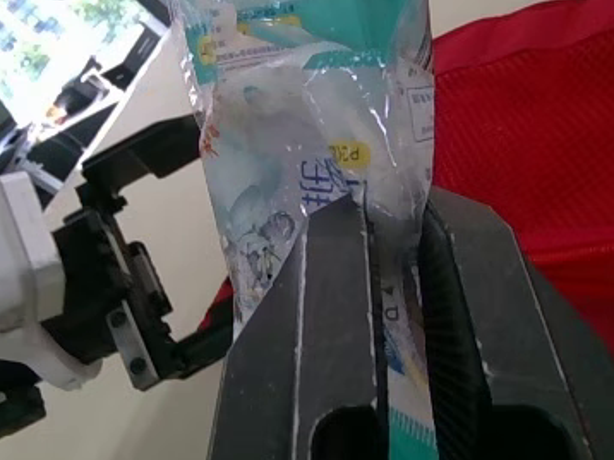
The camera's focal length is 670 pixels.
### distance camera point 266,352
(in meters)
About 0.065 m from the camera.

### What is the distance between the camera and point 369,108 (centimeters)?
Maybe 9.3 cm.

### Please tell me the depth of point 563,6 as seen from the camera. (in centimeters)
Roughly 29.7 cm.

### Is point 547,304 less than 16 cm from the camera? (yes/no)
yes

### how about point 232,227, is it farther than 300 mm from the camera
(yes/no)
no

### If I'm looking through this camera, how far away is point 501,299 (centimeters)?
It's roughly 6.8 cm from the lens.

